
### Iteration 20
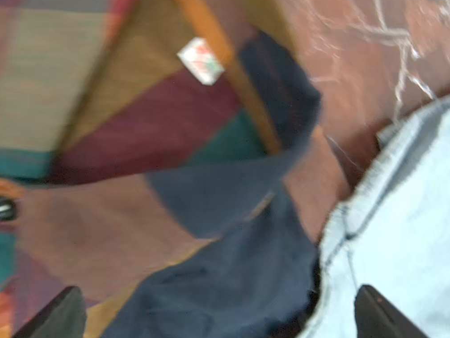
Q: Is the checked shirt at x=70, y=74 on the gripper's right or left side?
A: left

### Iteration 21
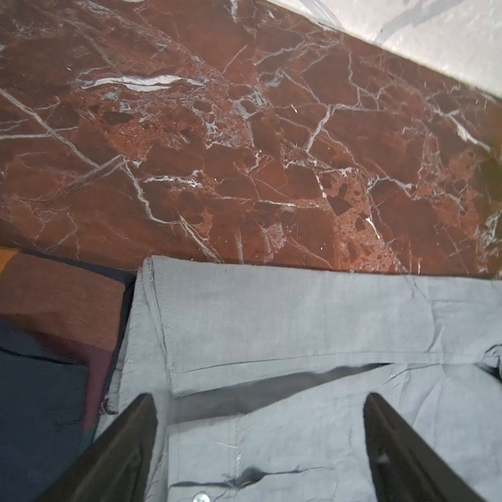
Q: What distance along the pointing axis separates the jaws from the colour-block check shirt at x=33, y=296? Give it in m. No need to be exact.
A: 0.11
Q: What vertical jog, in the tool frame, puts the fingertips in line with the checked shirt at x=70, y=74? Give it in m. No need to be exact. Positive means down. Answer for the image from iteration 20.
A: -0.06

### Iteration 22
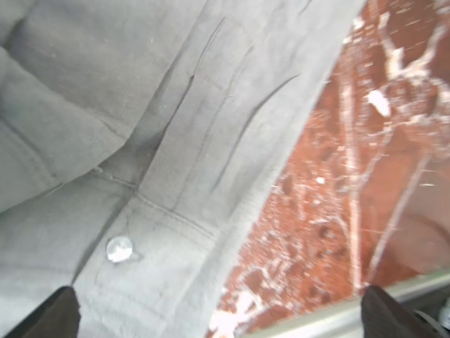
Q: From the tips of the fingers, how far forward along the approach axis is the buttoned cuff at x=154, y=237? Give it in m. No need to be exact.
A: 0.06

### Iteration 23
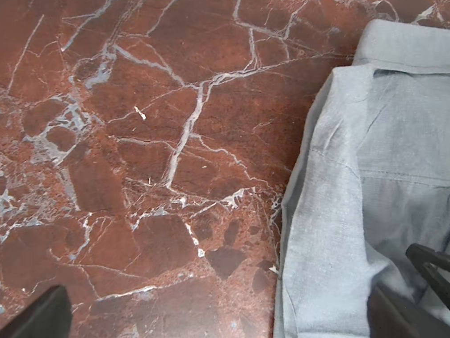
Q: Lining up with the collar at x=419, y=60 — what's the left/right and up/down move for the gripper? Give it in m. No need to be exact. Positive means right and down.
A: (0.17, -0.03)
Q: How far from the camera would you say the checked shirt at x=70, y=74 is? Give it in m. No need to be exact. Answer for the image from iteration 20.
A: 0.11
